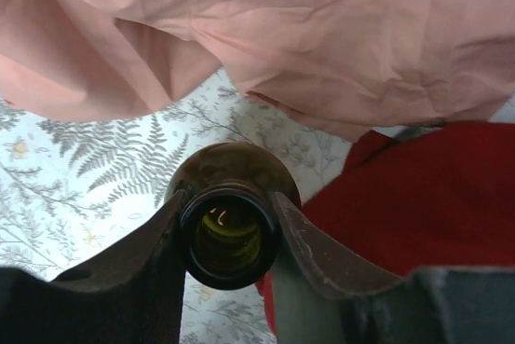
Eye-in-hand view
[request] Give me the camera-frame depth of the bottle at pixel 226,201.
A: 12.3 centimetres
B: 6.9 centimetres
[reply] A: 12.3 centimetres
